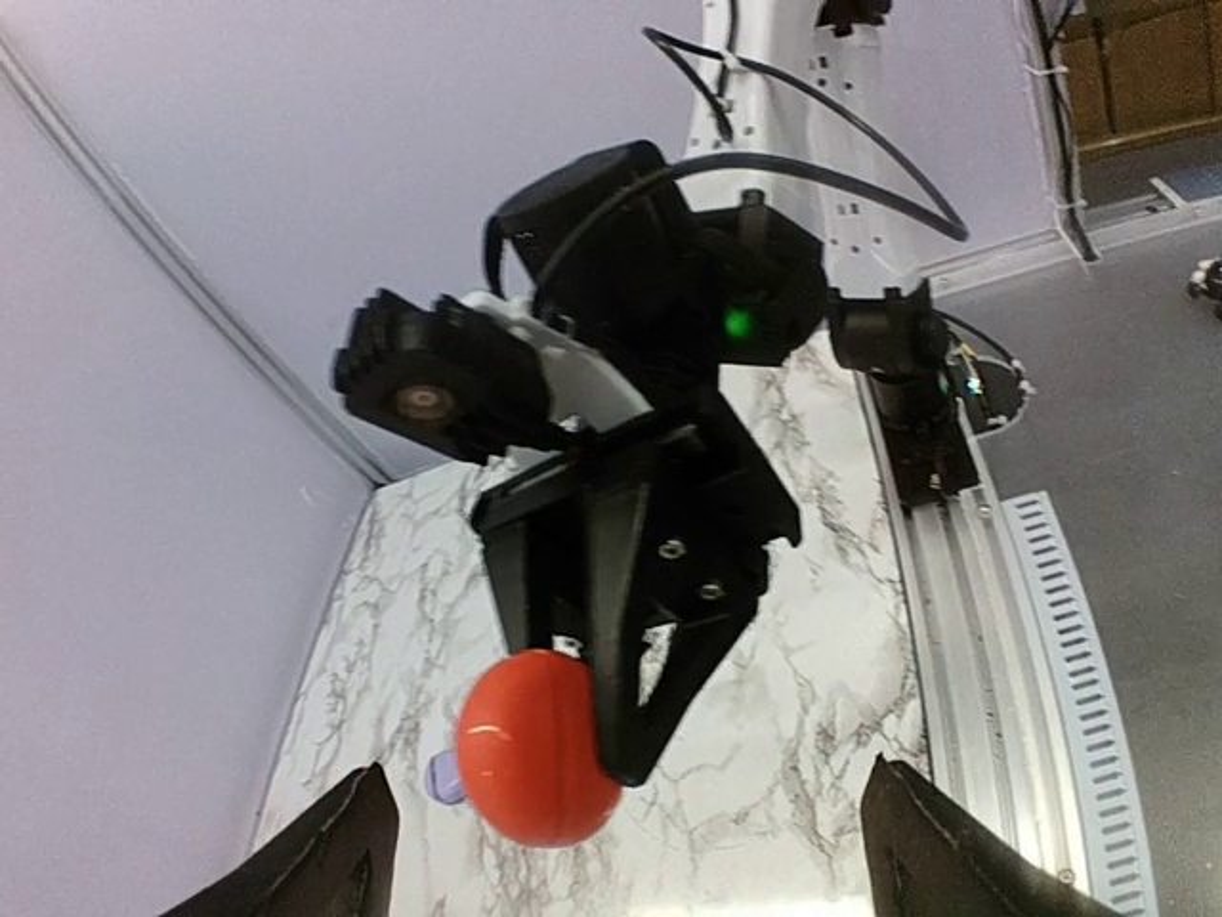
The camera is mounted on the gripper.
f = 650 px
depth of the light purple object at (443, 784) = 511 mm.
